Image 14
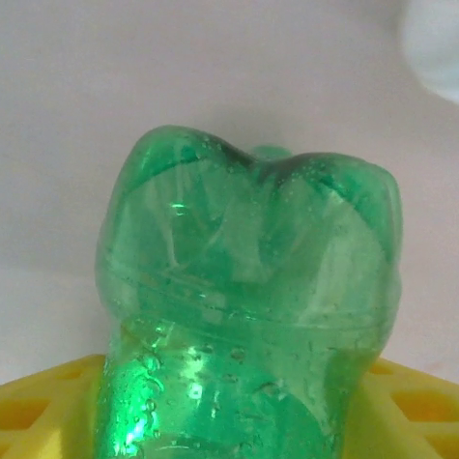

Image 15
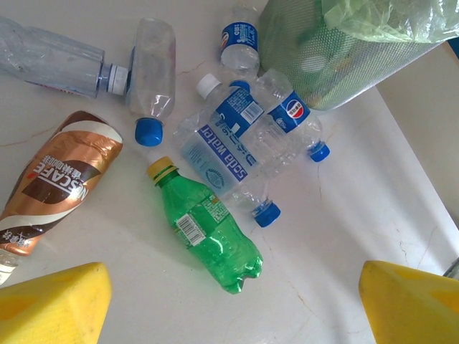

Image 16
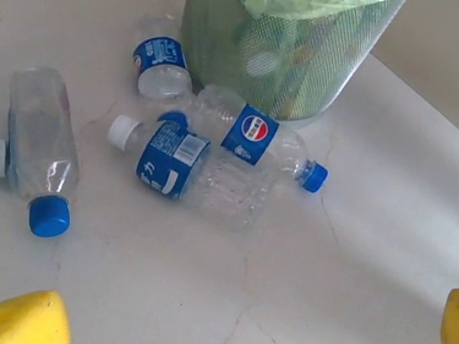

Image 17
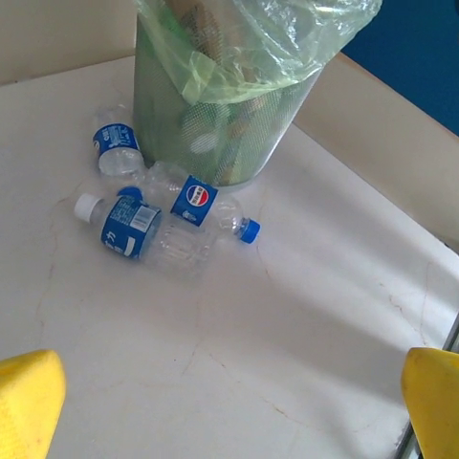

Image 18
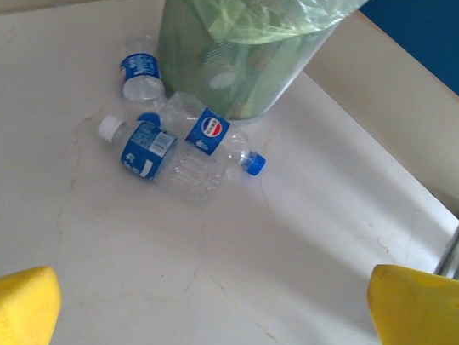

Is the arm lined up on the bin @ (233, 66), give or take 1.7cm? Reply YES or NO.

NO

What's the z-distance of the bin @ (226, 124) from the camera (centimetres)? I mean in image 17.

Roughly 43.9cm from the viewpoint.

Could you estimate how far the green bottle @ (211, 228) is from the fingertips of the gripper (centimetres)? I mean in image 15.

The green bottle @ (211, 228) is 19.1cm away.

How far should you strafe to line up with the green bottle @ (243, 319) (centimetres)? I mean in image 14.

Something like 0.4cm right.

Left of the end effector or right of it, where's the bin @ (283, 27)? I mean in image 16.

From what I can see, right.

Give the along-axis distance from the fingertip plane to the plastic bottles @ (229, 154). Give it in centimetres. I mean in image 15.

Something like 23.2cm.

